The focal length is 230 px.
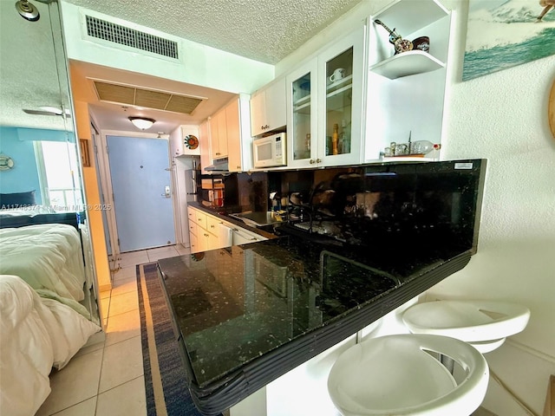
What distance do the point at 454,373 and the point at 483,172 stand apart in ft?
3.45

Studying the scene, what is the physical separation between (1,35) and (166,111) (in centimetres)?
133

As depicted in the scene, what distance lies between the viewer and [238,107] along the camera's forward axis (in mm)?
2158

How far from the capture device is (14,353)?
1.15 meters

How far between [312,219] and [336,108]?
81 cm

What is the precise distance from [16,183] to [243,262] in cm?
167

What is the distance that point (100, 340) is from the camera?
5.89 ft

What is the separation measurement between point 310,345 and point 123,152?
14.1 ft

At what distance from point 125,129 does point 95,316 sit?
2952 mm

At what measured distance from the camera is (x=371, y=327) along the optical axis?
3.52 ft

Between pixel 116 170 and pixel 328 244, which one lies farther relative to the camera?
pixel 116 170

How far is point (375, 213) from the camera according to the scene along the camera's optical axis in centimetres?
145

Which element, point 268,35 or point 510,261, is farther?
point 268,35

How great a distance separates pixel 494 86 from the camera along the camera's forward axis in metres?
1.02

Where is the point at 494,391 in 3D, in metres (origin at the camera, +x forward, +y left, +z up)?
(1.12, -1.07, -0.90)

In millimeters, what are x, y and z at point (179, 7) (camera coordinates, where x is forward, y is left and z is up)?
(1426, 616, 1256)

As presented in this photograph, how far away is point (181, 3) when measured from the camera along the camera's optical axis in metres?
1.39

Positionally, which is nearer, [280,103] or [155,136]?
[280,103]

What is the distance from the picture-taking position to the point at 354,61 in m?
1.21

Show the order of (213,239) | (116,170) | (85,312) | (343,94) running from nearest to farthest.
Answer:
(343,94), (85,312), (213,239), (116,170)

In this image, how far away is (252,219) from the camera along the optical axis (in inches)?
83.2

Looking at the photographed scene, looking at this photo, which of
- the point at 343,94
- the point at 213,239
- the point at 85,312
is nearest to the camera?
the point at 343,94

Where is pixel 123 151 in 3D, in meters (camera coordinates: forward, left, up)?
(3.76, 2.54, 0.94)
